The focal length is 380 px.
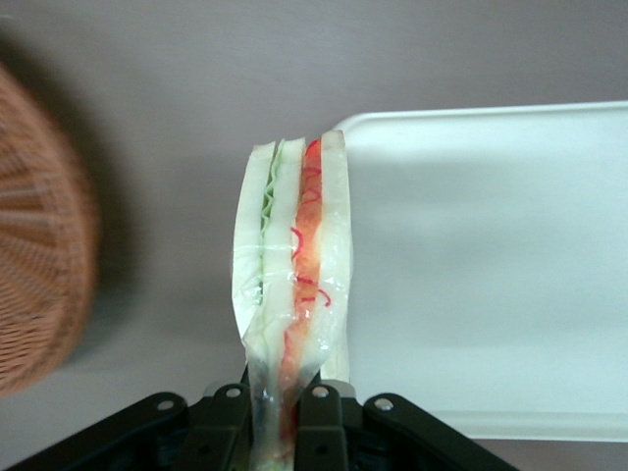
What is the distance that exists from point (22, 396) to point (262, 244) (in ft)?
1.22

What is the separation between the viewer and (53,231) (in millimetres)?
284

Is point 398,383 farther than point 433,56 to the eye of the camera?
Yes

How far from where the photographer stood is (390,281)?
0.955 feet

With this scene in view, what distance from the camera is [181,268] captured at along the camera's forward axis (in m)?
0.30

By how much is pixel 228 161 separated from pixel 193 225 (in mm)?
57

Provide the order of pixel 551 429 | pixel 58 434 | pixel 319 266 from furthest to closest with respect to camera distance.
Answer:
1. pixel 58 434
2. pixel 551 429
3. pixel 319 266

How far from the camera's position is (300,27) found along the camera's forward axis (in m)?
0.24

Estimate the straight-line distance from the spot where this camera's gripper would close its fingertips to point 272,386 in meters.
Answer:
0.04

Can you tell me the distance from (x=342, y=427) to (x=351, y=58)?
0.22 metres

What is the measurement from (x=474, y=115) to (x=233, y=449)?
0.24 metres

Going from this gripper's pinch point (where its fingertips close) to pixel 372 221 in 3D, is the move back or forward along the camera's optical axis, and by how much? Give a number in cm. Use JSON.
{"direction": "forward", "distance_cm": 11.3}

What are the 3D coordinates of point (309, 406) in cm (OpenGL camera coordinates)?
(-0.2, -4.8, -11.0)

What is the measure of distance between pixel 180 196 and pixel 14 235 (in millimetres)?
132

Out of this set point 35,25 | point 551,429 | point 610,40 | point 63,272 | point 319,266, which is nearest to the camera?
point 319,266

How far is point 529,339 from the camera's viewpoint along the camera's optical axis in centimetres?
29.8

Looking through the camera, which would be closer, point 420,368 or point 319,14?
point 319,14

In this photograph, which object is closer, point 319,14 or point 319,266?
point 319,266

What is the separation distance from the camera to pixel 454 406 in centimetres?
32.4

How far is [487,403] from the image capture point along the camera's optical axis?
320mm

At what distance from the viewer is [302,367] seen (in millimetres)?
123

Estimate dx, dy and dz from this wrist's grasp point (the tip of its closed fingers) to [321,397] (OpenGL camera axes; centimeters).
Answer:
(1.4, 0.5, 4.9)

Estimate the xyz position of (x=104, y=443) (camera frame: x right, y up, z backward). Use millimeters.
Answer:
(-53, -50, -94)

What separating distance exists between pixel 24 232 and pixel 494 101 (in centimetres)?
35.0

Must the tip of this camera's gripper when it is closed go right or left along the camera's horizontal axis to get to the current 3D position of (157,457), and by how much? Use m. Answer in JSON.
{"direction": "left", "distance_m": 0.032}

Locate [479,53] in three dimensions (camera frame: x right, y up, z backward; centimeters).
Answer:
(10.2, 11.8, -23.8)

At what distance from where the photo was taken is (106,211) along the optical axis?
0.29 metres
